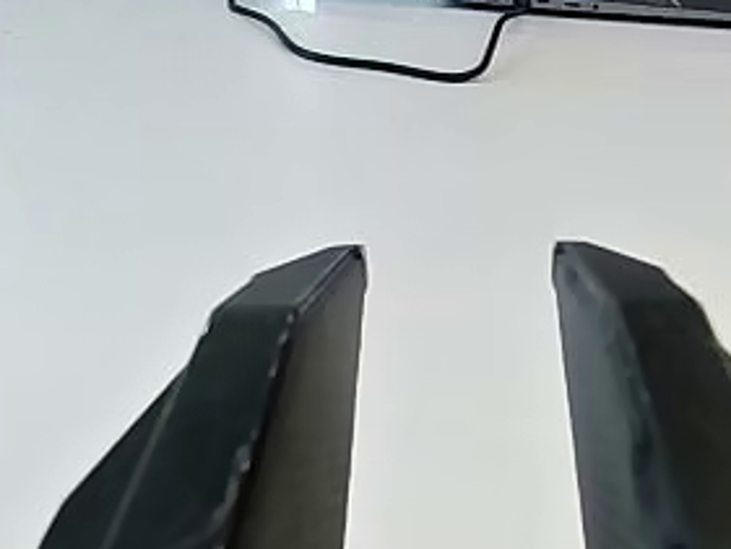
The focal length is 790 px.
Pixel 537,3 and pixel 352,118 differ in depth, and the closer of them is pixel 352,118.
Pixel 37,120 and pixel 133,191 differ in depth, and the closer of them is pixel 133,191.
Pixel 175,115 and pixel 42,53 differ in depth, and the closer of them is pixel 175,115.
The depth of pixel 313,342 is 7.8 cm.
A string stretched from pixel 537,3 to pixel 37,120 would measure 35.0 cm.
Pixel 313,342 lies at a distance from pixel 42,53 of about 38.3 cm.
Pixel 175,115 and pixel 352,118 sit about 7.6 cm from each other.
